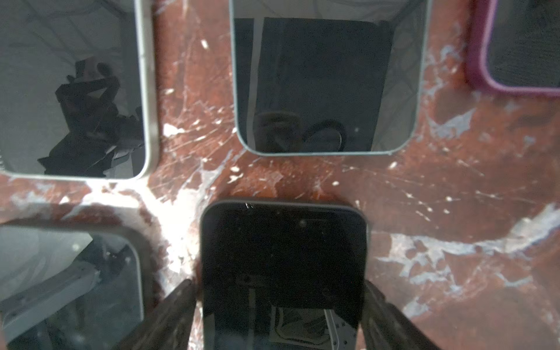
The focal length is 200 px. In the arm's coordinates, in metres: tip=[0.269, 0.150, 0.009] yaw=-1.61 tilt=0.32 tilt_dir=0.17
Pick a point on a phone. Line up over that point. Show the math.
Phone: at (284, 253)
Spot straight below the gripper: (270, 289)
Gap right in the image: about 0.006 m
Gap up in the image: about 0.020 m
Image right, in the arm's axes = (cos(yaw), sin(yaw)) = (cos(-1.61), sin(-1.61)) = (-0.039, -0.999)
Image up, in the arm's axes = (-sin(yaw), cos(yaw)) = (0.999, -0.039)
Move = gap right * image right + gap up * image up = 0.006 * (-0.039, -0.999) + 0.020 * (0.999, -0.039) = (0.020, -0.007) m
Target = tip + move = (0.269, 0.150) + (0.020, -0.007) = (0.289, 0.143) m
Distance to move = sqrt(0.020^2 + (-0.007)^2) = 0.021 m
Lined up before moving (within 0.02 m)? 0.021 >= 0.02, so no
